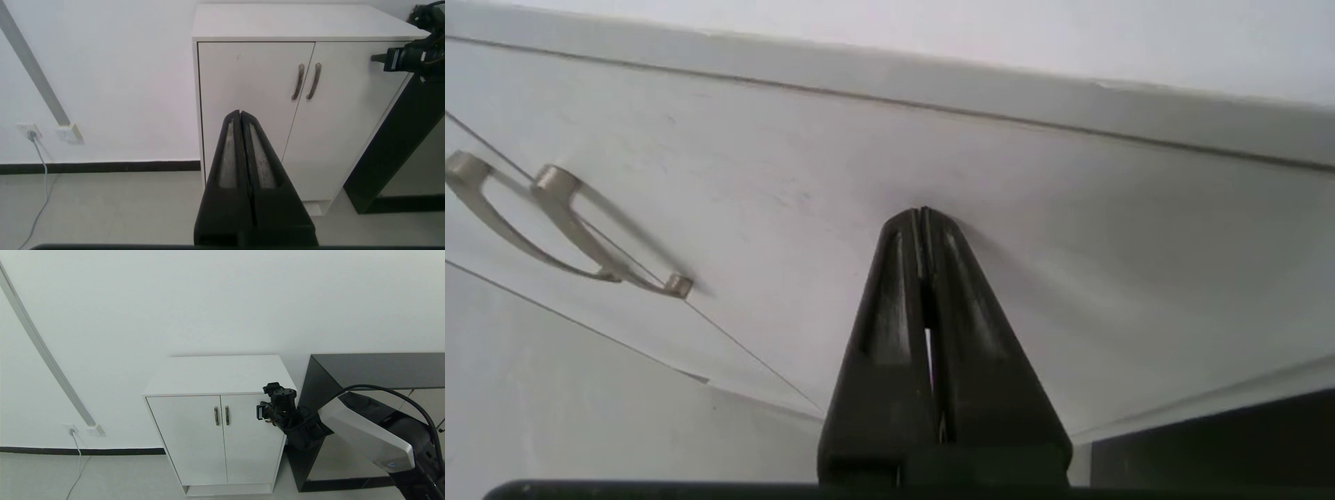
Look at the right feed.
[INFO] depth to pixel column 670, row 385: 90.7 cm
